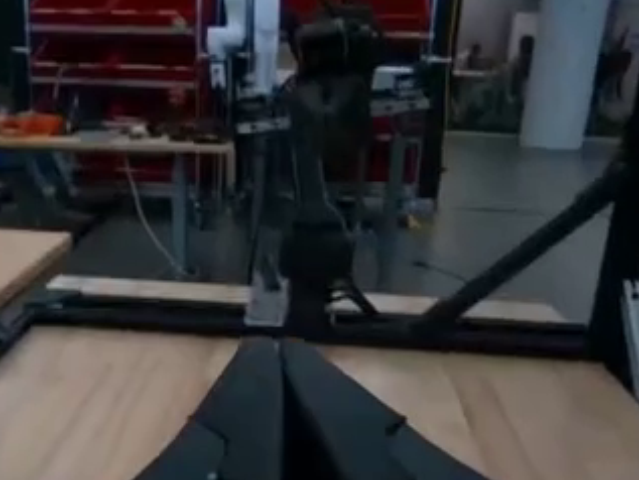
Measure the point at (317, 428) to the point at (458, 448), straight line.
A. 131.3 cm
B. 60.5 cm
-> B.
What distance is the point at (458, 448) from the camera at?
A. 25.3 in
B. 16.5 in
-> A.
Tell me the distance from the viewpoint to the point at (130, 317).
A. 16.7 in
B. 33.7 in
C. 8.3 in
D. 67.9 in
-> B.
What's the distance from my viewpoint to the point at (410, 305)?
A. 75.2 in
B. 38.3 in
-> B.
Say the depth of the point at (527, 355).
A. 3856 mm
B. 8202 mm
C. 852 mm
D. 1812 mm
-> C.
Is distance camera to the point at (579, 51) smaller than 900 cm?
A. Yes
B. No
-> A.
